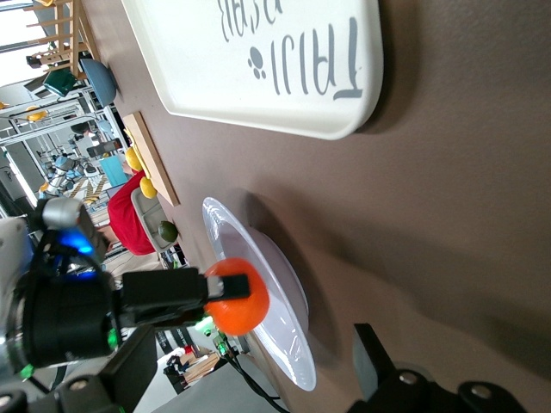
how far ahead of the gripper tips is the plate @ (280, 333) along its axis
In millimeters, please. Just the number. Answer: 206
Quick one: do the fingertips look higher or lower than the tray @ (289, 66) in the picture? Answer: lower
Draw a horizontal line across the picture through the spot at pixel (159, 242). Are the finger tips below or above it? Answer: below
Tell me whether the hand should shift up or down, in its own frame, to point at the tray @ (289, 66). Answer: up
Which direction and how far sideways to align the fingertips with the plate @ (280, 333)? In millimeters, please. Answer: 16 to the right
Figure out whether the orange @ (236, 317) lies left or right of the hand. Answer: left
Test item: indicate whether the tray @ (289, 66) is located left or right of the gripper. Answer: right
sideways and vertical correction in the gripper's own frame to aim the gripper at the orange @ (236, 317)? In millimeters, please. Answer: 24 to the left and 51 down
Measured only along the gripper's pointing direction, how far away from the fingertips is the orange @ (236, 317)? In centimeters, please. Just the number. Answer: 12.1
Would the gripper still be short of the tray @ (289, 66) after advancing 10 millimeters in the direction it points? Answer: yes
